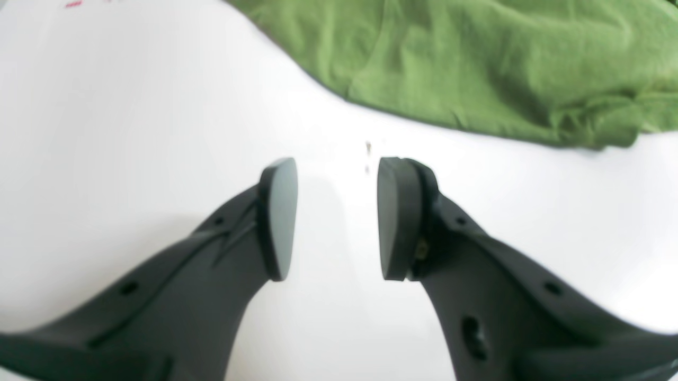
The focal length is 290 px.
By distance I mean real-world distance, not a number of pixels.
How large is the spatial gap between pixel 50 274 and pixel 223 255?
171 mm

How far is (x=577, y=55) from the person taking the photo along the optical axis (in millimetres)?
192

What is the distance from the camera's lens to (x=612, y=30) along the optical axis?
199 millimetres

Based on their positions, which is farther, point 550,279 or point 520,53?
point 520,53

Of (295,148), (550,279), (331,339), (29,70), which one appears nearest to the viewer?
(550,279)

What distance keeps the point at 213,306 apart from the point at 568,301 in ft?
0.26

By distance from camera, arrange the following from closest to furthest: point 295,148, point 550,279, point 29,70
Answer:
point 550,279
point 295,148
point 29,70

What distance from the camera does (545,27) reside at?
204 millimetres

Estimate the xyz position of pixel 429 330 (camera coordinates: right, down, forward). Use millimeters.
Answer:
(41, 66, 139)

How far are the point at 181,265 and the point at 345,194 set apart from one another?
0.12 meters

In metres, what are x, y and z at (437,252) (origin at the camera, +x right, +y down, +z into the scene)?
(0.027, 0.017, 0.084)

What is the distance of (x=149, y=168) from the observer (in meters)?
0.19

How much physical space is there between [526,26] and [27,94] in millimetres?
392

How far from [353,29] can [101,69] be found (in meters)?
0.21

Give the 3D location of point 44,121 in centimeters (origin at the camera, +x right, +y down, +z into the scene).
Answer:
(-23.0, -5.5, 21.5)

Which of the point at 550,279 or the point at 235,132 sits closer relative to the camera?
the point at 550,279

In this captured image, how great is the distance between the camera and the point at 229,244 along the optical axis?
7.7cm

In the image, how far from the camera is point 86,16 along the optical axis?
0.27 m

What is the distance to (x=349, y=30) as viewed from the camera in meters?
0.23

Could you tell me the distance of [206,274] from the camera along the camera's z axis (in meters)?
0.07

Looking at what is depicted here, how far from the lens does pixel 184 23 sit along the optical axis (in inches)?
9.90

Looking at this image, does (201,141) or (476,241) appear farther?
(201,141)

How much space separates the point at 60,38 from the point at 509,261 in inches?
15.08
